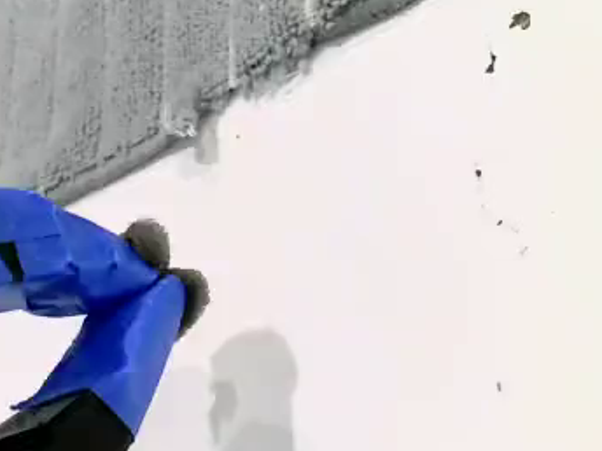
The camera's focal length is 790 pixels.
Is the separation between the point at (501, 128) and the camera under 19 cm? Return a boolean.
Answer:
True
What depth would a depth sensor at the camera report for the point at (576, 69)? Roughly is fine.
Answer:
14 cm
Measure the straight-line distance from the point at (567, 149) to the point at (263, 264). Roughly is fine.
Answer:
6 cm
